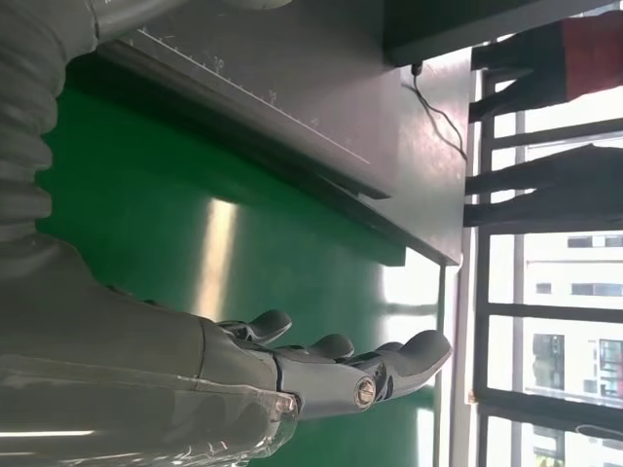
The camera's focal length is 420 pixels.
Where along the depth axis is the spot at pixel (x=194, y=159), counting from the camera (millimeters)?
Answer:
approximately 374 millimeters
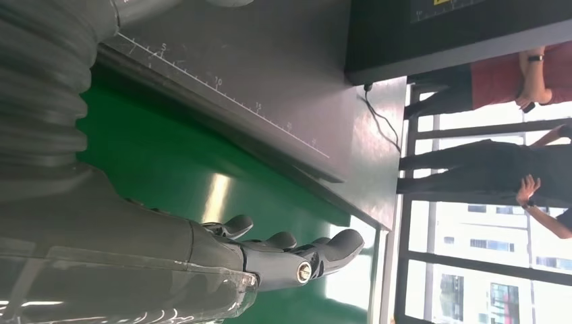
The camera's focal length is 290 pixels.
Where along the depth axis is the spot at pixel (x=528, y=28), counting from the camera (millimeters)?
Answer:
approximately 295 millimeters
